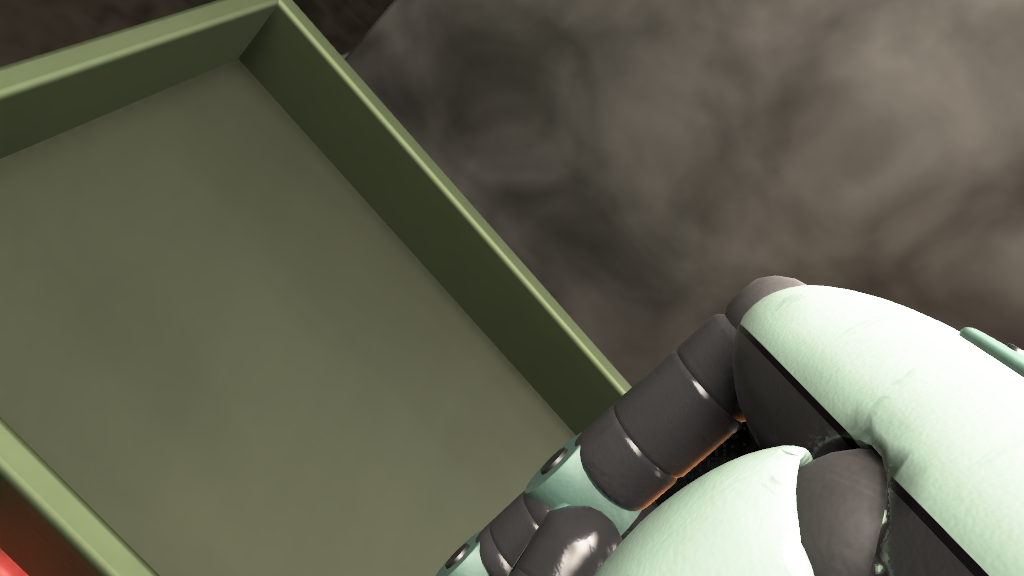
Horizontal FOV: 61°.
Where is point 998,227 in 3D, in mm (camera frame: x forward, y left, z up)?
(306, -171, 21)

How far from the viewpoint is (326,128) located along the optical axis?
313 mm

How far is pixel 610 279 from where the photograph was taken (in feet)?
1.238

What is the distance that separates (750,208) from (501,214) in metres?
0.107

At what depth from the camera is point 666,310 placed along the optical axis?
1.227 ft

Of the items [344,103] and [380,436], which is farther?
[344,103]

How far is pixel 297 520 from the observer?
242mm

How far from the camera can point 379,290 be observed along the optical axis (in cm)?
30.4

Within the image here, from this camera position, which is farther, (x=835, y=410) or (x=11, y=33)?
(x=11, y=33)

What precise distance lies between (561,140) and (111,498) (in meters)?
0.216

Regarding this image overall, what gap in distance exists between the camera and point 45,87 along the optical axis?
219mm

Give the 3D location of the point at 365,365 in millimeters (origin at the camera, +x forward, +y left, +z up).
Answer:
(284, 48, -25)

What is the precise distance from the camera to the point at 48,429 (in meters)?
0.210

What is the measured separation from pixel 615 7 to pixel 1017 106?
140 mm

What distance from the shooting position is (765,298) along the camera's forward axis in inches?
4.47

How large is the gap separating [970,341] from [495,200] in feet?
0.990

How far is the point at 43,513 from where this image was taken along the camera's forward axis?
0.554 ft

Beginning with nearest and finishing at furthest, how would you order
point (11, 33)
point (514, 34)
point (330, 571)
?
point (330, 571), point (514, 34), point (11, 33)

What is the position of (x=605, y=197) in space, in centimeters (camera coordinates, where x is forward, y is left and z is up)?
(36.0, -3.9, 3.7)

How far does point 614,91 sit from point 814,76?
0.074 m

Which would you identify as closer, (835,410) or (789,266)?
(835,410)

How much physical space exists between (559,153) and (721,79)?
73mm

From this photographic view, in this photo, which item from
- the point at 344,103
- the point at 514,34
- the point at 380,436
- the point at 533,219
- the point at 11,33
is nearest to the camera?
the point at 380,436
